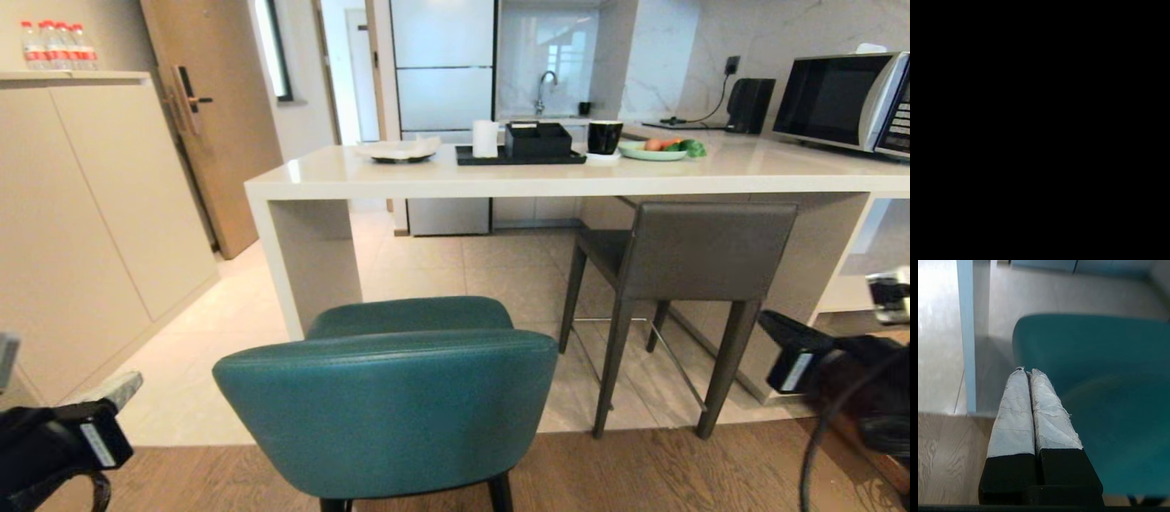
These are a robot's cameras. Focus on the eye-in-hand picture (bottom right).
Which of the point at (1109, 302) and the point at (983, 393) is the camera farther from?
The point at (1109, 302)
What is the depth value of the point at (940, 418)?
1007 millimeters
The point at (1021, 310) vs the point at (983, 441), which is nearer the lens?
The point at (983, 441)
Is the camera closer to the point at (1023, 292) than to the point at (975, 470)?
No
